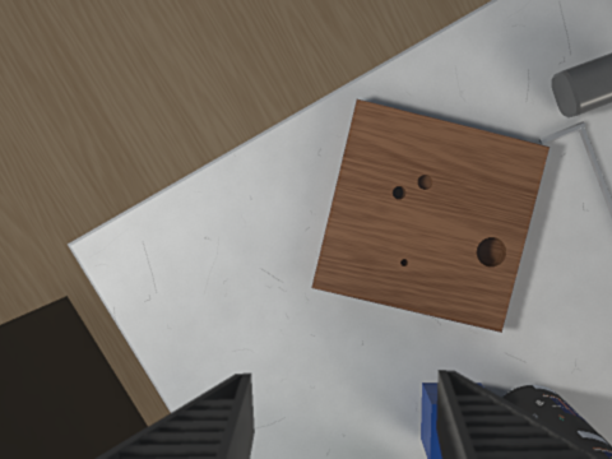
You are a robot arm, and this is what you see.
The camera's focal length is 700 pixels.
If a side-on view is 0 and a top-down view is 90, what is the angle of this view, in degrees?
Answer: 85
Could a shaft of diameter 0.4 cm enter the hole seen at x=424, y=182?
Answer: yep
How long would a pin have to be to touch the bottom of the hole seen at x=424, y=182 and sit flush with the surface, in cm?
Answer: 0.6
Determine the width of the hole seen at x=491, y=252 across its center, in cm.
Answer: 1.9
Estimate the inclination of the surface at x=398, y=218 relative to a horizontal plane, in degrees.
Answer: 0
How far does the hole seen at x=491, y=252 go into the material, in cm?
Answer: 1.4
